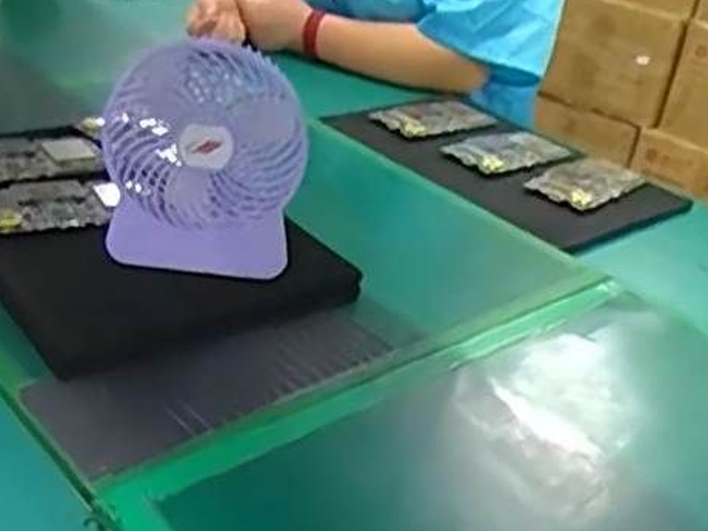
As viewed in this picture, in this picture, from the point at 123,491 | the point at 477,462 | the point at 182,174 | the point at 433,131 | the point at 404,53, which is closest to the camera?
the point at 123,491

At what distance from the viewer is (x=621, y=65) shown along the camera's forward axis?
1597mm

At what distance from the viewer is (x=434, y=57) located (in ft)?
3.967

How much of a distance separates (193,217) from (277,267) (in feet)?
0.243

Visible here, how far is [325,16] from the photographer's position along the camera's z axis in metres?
1.204

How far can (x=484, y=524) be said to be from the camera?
1.802 ft

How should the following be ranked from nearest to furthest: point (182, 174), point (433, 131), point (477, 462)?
point (477, 462) < point (182, 174) < point (433, 131)

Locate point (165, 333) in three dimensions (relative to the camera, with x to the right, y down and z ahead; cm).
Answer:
(-12.6, 4.5, 63.3)

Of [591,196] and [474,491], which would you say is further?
[591,196]

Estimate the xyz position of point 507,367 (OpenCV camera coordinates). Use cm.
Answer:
(10.9, 7.3, 69.6)

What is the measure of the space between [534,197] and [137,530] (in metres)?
0.599

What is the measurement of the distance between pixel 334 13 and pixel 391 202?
0.279 m

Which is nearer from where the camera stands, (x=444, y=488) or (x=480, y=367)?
(x=444, y=488)

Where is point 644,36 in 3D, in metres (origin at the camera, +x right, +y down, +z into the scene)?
(0.463, -0.368, 1.580)

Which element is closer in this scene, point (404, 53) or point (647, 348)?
point (647, 348)

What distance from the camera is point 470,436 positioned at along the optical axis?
2.019 feet

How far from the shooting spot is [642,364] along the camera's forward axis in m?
0.758

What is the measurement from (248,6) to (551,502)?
82.1 centimetres

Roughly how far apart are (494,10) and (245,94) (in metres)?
0.592

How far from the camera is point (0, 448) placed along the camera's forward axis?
0.608m

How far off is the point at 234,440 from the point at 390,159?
0.518 m

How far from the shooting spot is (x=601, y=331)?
771 millimetres

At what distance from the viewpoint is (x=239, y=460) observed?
0.566 meters
